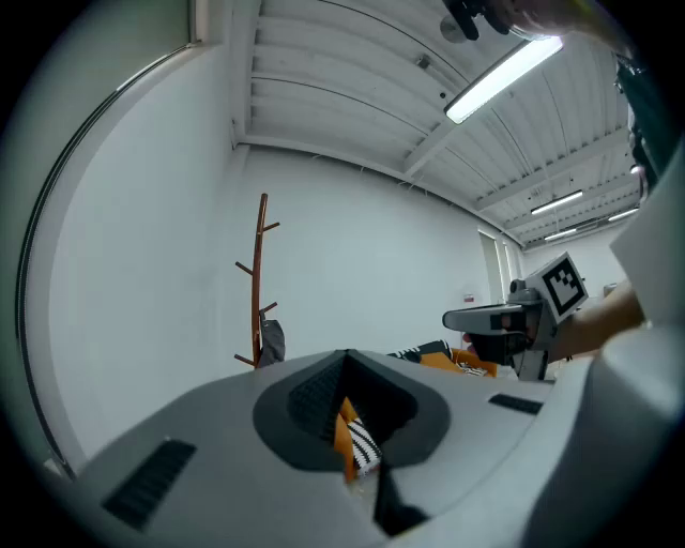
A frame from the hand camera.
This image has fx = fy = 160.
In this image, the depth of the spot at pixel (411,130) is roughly 125.2 centimetres.
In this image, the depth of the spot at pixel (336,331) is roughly 126.4 centimetres.
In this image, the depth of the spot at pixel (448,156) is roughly 152.8 centimetres.
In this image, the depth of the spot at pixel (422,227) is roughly 189.4 centimetres.
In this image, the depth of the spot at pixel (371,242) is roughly 154.9 centimetres.
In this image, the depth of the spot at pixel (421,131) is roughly 124.7 centimetres.
